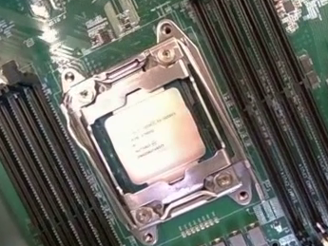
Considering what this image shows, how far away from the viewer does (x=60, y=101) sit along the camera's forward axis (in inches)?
8.08

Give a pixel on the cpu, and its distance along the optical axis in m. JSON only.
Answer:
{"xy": [152, 136], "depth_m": 0.191}

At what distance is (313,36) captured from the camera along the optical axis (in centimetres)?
18.7

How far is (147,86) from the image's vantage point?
0.192m

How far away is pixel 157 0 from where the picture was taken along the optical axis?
19.8cm

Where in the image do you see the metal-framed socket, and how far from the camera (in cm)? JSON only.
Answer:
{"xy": [79, 99], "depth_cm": 19.8}

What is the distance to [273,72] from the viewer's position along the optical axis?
185 millimetres

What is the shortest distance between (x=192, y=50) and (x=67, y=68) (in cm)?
6.6

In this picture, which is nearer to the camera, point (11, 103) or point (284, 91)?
point (284, 91)

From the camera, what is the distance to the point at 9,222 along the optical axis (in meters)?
0.206

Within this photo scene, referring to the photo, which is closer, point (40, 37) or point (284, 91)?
point (284, 91)

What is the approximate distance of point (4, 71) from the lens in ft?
0.622

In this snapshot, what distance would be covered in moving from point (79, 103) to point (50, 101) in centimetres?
1.8

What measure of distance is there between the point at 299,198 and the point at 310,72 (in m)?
0.064

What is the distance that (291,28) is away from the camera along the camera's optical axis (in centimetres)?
18.8

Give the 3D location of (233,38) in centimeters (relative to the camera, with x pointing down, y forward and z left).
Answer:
(-4.1, 18.7, -3.4)

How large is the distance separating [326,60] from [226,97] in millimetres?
53

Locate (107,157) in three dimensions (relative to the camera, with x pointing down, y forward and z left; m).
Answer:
(0.018, 0.201, 0.029)
